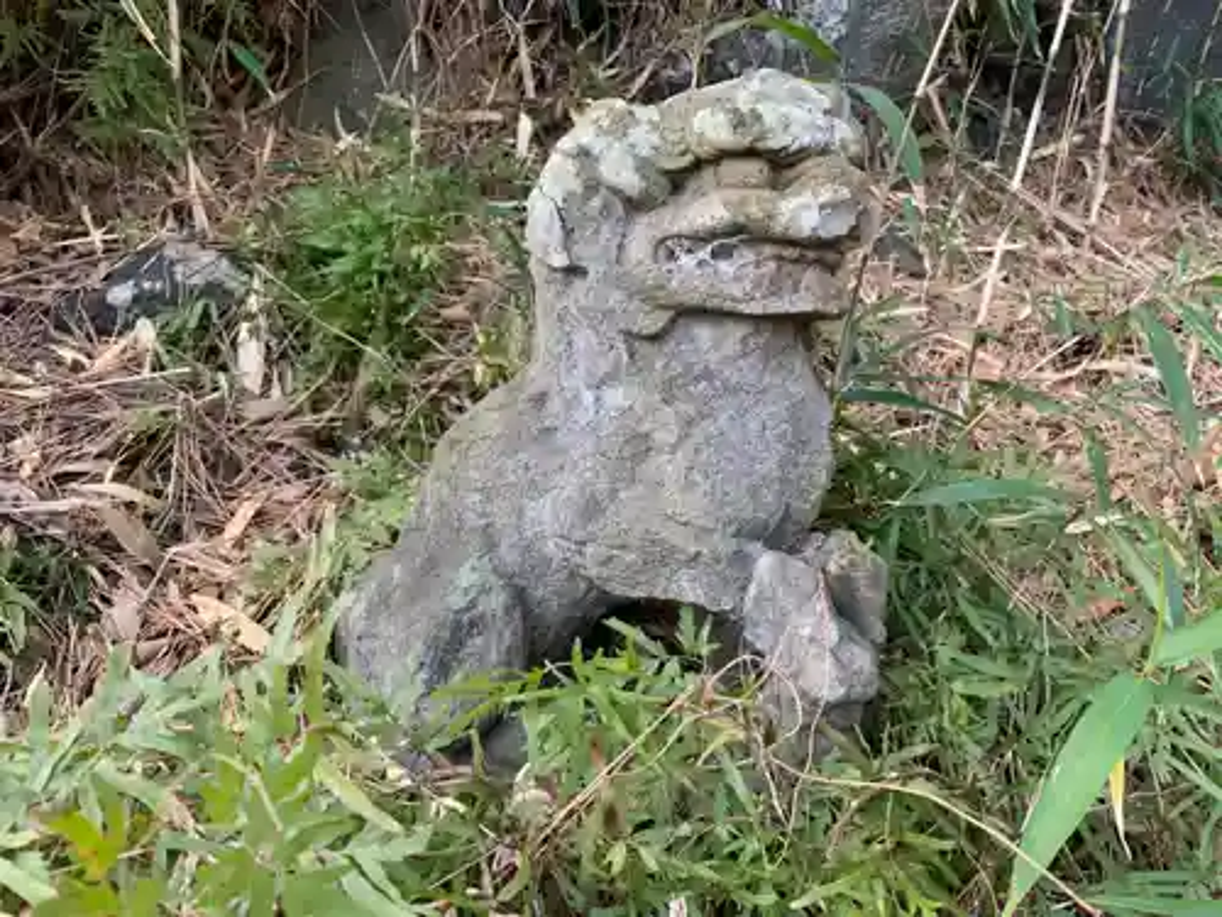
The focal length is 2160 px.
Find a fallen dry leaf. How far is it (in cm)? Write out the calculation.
Location: (120, 492)
Edges: (72, 485), (160, 502)
Apparent size = sqrt((160 - 72)**2 + (502 - 485)**2) = 90 px
Physical size ~ 7.5 cm
Distance from the camera = focal length * physical size / apparent size = 2160 * 7.5 / 90 = 180.0 cm
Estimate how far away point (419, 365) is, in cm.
195.5
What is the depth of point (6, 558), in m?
1.695
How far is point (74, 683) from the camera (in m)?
1.659
